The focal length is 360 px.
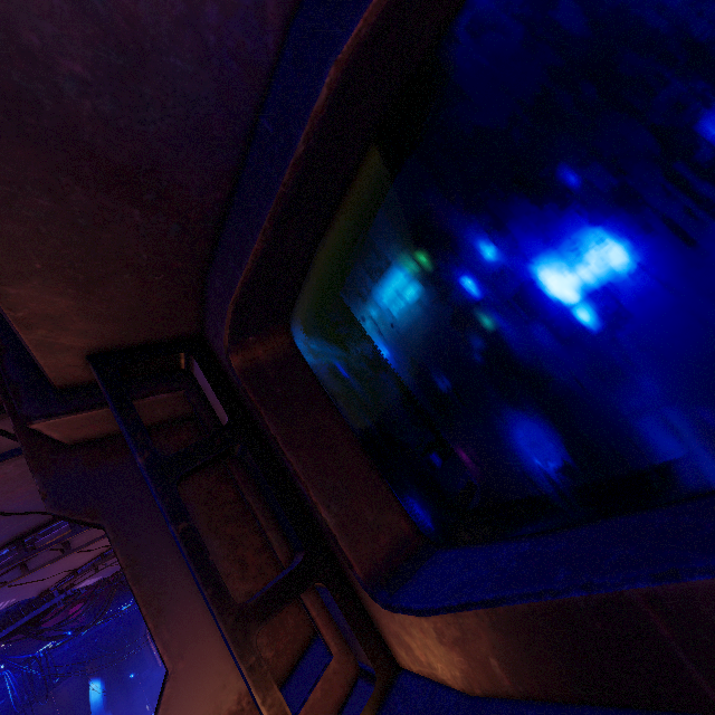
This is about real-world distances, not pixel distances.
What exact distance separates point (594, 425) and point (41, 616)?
30.3 metres

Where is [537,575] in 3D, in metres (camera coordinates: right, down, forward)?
(0.37, 0.45, 0.74)

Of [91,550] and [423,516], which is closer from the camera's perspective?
[423,516]

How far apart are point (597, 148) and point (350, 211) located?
58cm

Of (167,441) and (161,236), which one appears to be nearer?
(161,236)

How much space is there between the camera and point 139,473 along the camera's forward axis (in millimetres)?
1732

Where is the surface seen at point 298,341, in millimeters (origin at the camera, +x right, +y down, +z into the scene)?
(-239, -66, 1457)

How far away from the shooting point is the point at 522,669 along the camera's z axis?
750 mm

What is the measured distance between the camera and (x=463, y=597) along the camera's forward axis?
85 cm

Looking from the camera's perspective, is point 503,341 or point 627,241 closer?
point 627,241

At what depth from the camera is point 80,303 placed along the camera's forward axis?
3.65ft

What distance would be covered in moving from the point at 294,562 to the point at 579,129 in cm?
147

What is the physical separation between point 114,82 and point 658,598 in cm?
131

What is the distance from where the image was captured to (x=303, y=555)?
1232mm

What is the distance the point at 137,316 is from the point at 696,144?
1.49 meters

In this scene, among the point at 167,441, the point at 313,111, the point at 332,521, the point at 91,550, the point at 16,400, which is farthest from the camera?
the point at 91,550

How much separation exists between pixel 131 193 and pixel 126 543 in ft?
4.91

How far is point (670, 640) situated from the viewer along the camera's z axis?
0.55 m

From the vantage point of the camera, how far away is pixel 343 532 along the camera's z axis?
1221 mm

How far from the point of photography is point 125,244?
99 cm

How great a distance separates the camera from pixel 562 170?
683 millimetres

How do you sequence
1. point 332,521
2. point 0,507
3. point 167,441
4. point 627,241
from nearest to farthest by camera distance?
point 627,241
point 332,521
point 167,441
point 0,507

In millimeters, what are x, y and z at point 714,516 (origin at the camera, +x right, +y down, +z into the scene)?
(579, 258, 580)
